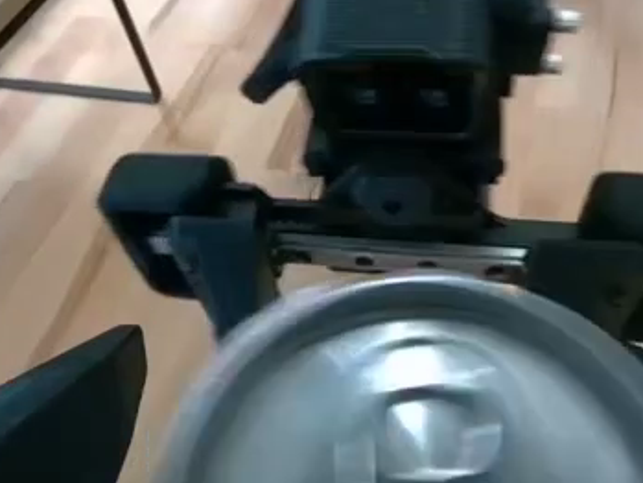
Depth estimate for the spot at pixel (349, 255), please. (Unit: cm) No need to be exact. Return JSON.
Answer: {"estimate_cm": 19}
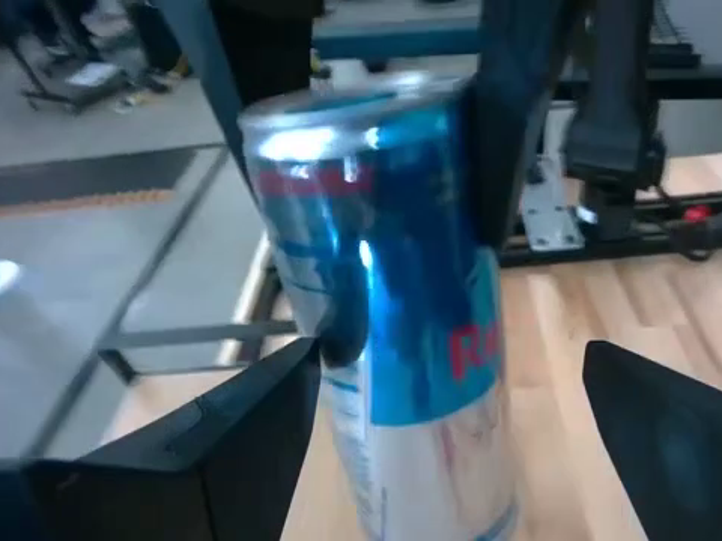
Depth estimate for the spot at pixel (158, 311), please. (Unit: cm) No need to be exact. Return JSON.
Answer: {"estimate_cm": 189}
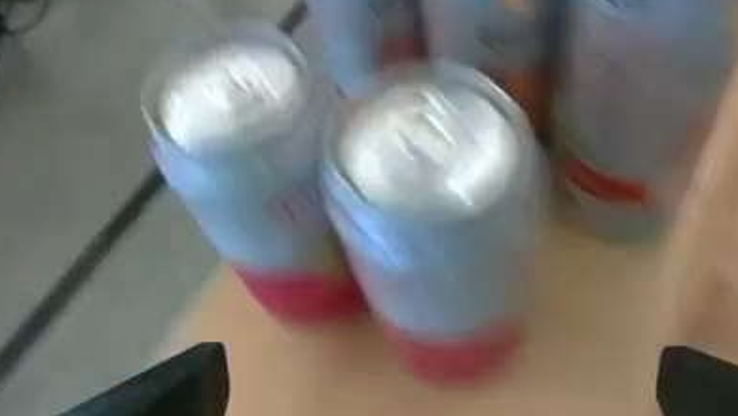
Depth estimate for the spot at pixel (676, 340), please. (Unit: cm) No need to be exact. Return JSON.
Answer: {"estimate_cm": 39}
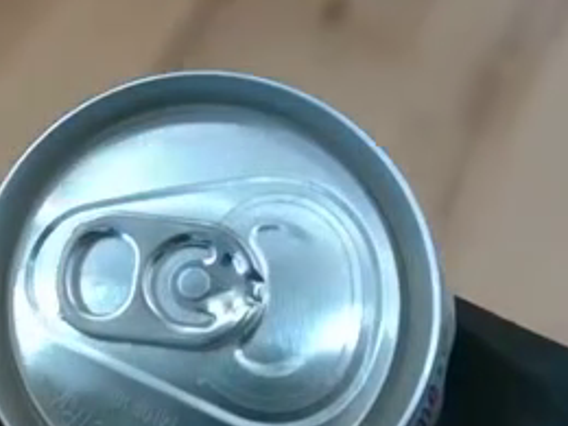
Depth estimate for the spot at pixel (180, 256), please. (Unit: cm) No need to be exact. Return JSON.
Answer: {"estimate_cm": 8}
